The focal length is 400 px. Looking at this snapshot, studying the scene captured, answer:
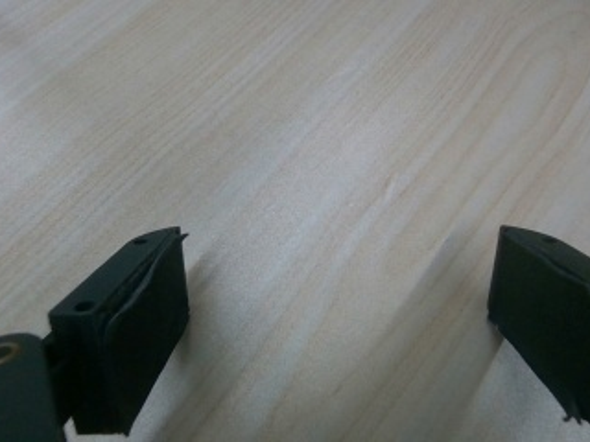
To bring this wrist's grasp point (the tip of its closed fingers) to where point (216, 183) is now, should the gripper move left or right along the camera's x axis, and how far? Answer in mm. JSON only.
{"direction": "left", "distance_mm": 37}

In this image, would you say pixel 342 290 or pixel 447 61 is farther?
pixel 447 61

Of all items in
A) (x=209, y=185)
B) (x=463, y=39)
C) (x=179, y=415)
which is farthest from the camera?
(x=463, y=39)

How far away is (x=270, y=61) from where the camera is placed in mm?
139

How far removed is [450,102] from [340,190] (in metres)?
0.050

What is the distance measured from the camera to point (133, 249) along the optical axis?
3.14 inches

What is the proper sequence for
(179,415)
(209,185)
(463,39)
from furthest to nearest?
(463,39)
(209,185)
(179,415)

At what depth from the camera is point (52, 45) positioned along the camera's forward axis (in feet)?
0.470

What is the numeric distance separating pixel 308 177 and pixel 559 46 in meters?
0.105

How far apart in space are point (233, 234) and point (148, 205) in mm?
27

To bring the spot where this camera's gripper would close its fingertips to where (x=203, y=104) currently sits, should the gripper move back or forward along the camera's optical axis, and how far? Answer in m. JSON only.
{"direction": "forward", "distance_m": 0.019}

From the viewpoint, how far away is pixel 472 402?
3.78 inches

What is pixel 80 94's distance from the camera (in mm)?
135

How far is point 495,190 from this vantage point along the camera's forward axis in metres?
0.118

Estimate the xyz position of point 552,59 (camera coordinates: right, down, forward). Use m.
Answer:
(0.091, -0.057, 0.138)

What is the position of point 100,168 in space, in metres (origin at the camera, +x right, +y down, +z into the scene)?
(-0.059, -0.016, 0.123)

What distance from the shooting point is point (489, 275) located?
0.108 m

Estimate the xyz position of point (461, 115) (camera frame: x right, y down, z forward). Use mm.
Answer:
(55, -35, 129)

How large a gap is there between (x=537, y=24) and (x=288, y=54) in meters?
0.093

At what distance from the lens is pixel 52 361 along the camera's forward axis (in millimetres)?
62

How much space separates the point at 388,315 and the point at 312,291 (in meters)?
0.021

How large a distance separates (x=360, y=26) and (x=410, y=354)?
11.4 centimetres

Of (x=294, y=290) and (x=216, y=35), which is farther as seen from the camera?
(x=216, y=35)

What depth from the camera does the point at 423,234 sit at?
0.371 ft

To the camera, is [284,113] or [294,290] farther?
[284,113]

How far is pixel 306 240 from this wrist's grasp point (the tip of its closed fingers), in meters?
0.010

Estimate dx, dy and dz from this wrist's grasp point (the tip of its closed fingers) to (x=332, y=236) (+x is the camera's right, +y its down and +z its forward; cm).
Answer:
(-0.3, -0.3, 0.0)
